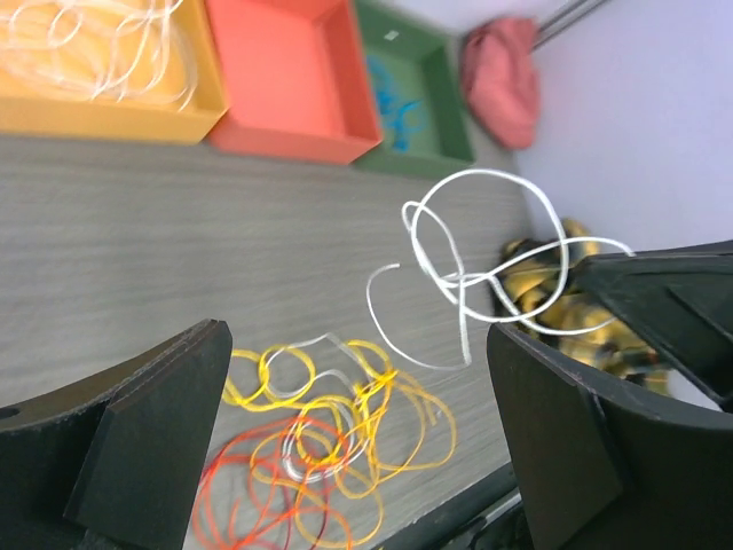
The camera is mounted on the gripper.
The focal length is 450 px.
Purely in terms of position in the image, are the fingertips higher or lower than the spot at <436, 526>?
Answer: In the image, the fingertips appear higher than the spot at <436, 526>.
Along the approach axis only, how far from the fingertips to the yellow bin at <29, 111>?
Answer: The yellow bin at <29, 111>: 205 mm.
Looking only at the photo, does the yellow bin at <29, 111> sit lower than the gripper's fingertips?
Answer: No.
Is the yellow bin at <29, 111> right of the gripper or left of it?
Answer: Going by the photo, left.
